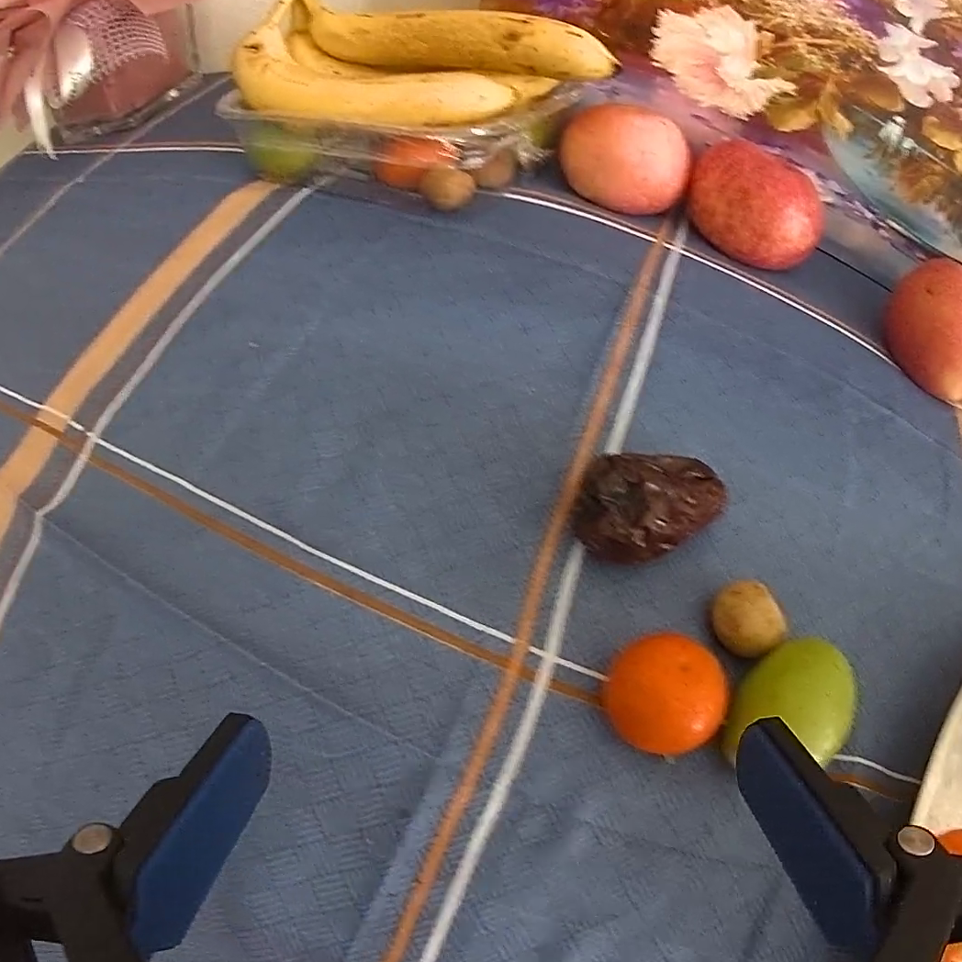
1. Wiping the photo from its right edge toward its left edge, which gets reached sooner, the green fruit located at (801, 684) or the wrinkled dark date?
The green fruit.
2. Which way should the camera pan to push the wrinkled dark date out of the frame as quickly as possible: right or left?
Left.
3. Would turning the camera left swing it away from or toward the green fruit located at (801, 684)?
Away from.
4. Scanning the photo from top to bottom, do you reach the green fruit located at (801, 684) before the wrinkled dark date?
No.
